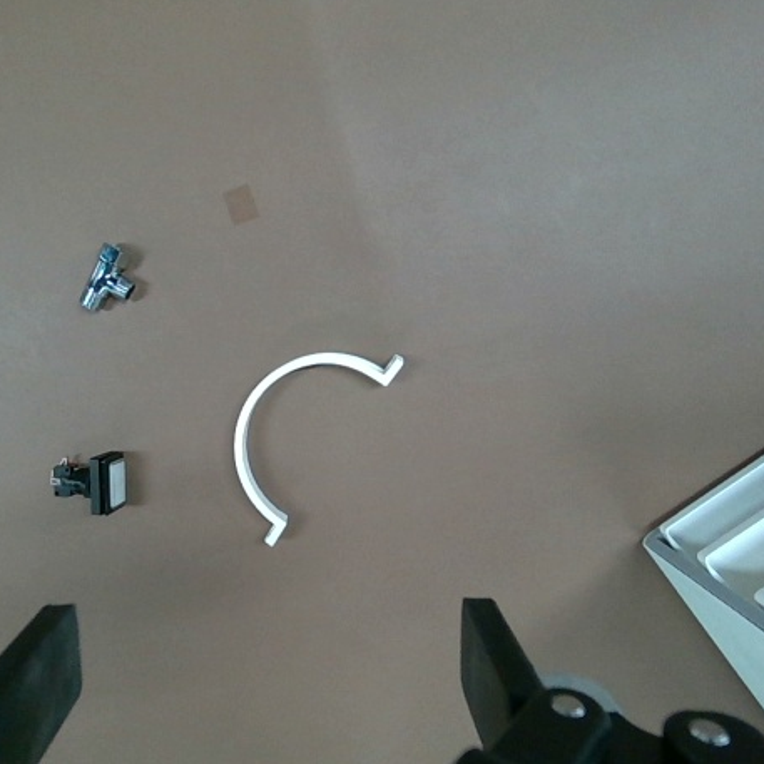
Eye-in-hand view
In order to be centred horizontally, the metal fitting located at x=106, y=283 would have to be shifted to the right.
Carrying the metal fitting to the white curved clip means a horizontal move to the right in the frame.
